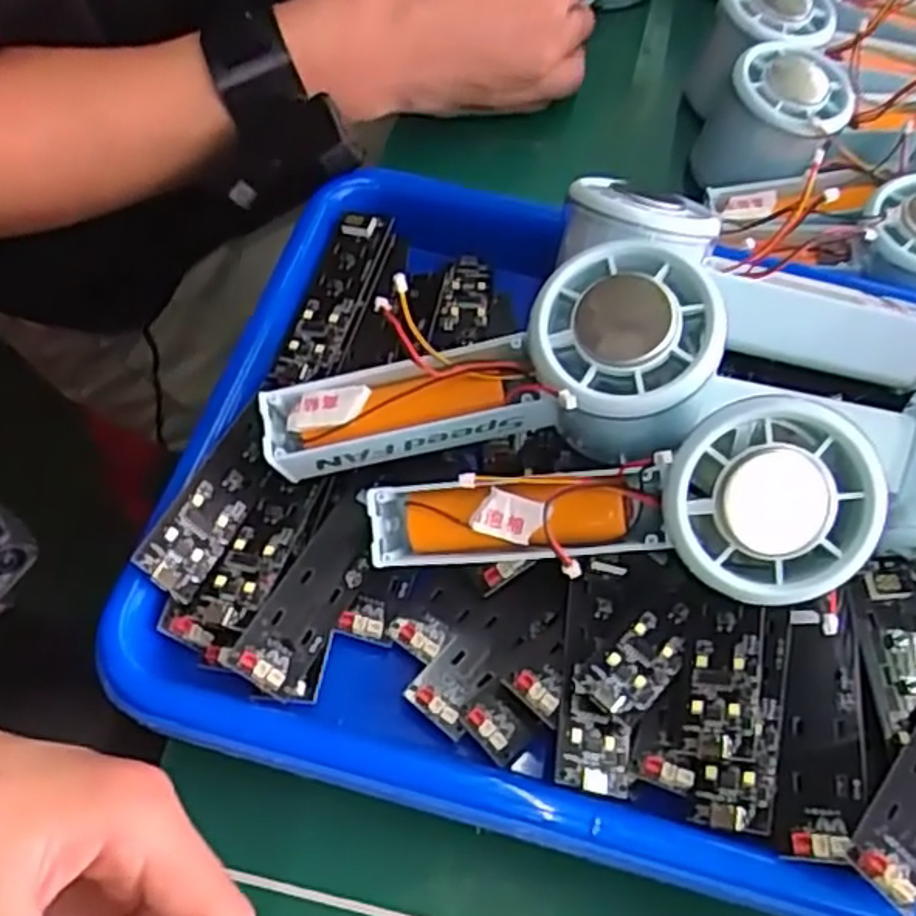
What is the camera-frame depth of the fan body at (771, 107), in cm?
44.4
